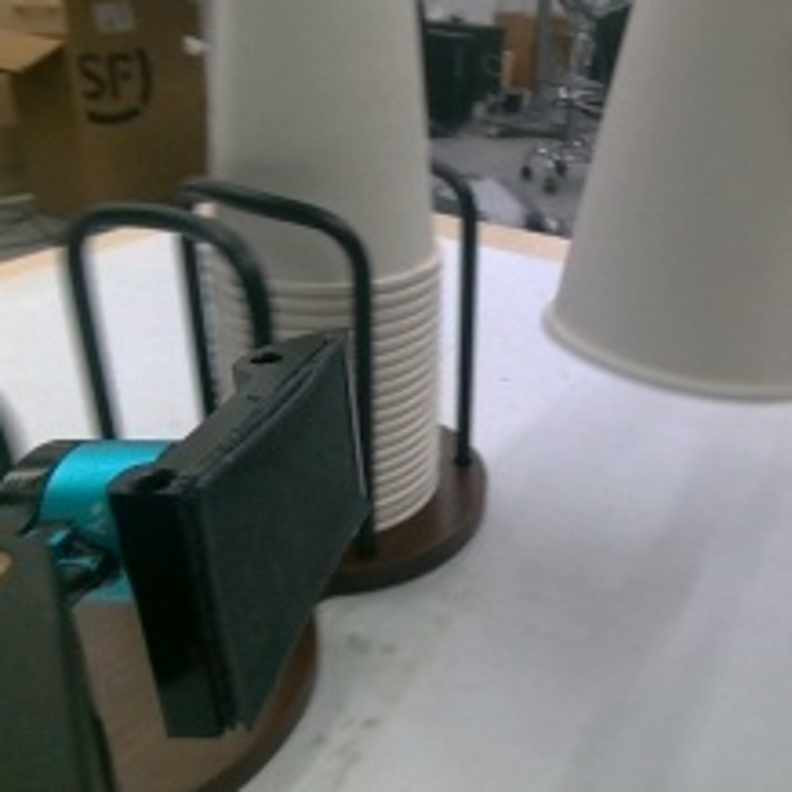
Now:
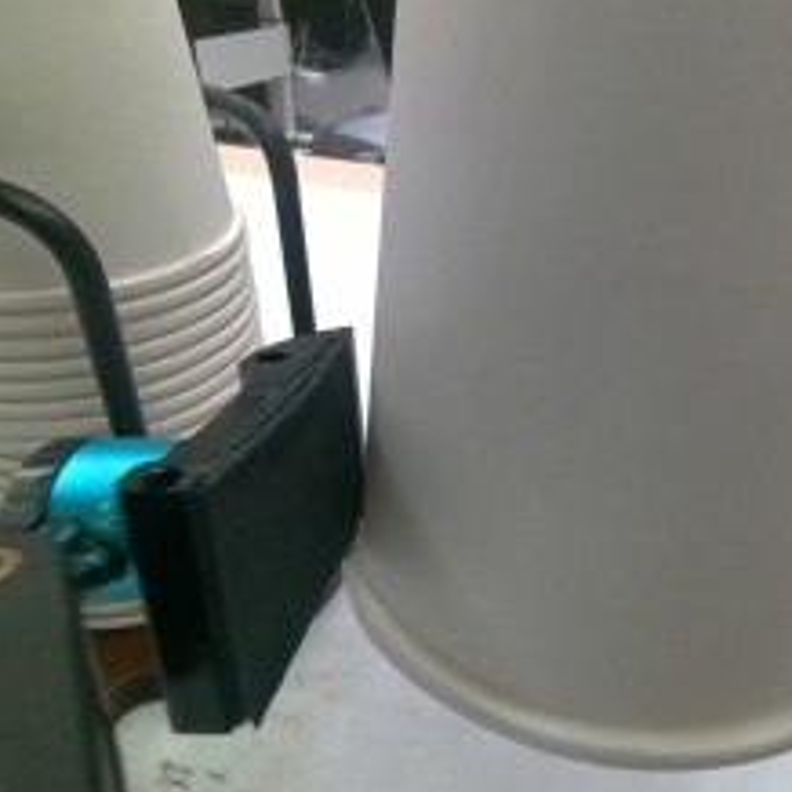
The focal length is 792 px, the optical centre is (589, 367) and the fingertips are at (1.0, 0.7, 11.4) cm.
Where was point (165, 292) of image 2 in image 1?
[399, 291]
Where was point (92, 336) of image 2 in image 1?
[358, 318]
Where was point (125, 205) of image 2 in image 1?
[383, 226]
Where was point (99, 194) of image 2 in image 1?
[369, 219]
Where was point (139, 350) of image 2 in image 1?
[378, 330]
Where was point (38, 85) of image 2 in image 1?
[342, 147]
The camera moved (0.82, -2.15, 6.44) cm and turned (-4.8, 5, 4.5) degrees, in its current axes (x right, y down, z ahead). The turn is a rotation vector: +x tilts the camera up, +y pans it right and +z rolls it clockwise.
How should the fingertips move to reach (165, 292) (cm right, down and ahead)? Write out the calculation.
In image 1: (399, 291)
Lens distortion: small
Corrected for the turn = (399, 291) rotated by (4.8, -5, -4.5) degrees = (313, 239)
Shift in x = 313 - 165 = 148 px
Pixels from centre = 313 - 589 = -276 px
Depth = (focal length × move right - pixels from centre × move ahead) / shift = (792 × 0.82 - (-276) × 6.44) / 148 = (649.44 - (-1777.44)) / 148 = 2426.88 / 148 = 16.4 cm
Right of the camera = (x - centre x) × depth / focal length = (165 - 589) × 16.4 / 792 = -8.8 cm
Down from the camera = (y - centre y) × depth / focal length = (292 - 367) × 16.4 / 792 = -1.6 cm
Offset = (right, down, depth) - fingertips = (-8.8, -1.6, 16.4) - (1.0, 0.7, 11.4) = (-9.8, -2.3, 5.0) cm
Between the fingers? no
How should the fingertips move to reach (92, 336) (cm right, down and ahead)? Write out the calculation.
In image 1: (358, 318)
Lens distortion: small
Corrected for the turn = (358, 318) rotated by (4.8, -5, -4.5) degrees = (273, 270)
Shift in x = 273 - 92 = 181 px
Pixels from centre = 273 - 589 = -316 px
Depth = (focal length × move right - pixels from centre × move ahead) / shift = (792 × 0.82 - (-316) × 6.44) / 181 = (649.44 - (-2035.04)) / 181 = 2684.48 / 181 = 14.8 cm
Right of the camera = (x - centre x) × depth / focal length = (92 - 589) × 14.8 / 792 = -9.3 cm
Down from the camera = (y - centre y) × depth / focal length = (336 - 367) × 14.8 / 792 = -0.6 cm
Offset = (right, down, depth) - fingertips = (-9.3, -0.6, 14.8) - (1.0, 0.7, 11.4) = (-10.3, -1.3, 3.4) cm
Between the fingers? no
